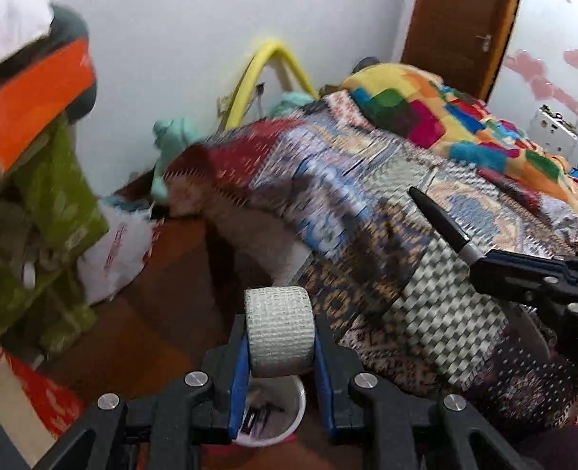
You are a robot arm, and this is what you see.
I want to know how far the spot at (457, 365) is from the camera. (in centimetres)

38.1

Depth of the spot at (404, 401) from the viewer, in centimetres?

6.6

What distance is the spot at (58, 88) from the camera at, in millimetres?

291

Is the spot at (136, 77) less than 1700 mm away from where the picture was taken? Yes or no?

yes

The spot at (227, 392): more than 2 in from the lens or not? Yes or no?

yes

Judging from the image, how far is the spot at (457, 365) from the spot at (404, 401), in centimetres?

42.6

